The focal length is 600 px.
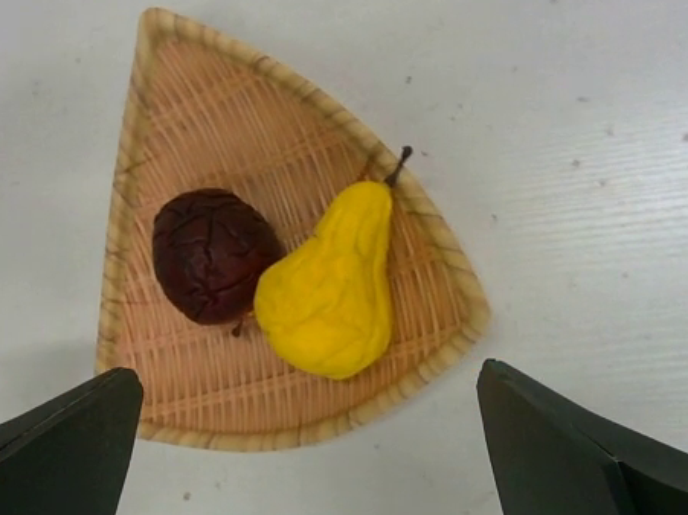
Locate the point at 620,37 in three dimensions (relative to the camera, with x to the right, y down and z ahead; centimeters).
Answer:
(12.5, -9.9, 28.0)

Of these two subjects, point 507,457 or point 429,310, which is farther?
point 429,310

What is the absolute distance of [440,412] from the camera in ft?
0.978

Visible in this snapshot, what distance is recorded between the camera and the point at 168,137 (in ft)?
1.086

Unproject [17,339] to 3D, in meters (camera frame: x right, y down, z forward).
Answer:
(-0.231, 0.058, 0.413)

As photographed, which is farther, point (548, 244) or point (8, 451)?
point (548, 244)

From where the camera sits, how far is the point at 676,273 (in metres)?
0.264

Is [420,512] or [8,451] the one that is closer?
[8,451]

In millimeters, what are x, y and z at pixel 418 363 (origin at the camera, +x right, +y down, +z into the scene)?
(34, 48, 272)

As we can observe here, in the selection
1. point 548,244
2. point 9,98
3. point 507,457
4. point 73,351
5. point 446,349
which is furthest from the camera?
point 9,98

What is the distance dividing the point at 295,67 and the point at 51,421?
0.277 m

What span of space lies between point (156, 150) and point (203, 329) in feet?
0.341

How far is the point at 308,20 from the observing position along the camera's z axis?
341 mm

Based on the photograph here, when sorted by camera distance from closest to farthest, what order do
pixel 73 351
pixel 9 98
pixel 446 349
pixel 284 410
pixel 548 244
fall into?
1. pixel 446 349
2. pixel 548 244
3. pixel 284 410
4. pixel 73 351
5. pixel 9 98

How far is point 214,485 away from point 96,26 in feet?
1.004

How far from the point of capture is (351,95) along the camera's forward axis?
32.9 centimetres

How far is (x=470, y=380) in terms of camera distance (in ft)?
0.962

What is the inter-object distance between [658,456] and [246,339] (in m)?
0.269

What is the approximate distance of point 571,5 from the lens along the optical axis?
0.289 meters

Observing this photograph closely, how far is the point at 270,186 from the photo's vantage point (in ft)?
1.081

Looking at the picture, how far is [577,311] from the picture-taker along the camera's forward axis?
0.278 metres

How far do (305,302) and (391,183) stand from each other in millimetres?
68

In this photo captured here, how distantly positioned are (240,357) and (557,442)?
257 mm
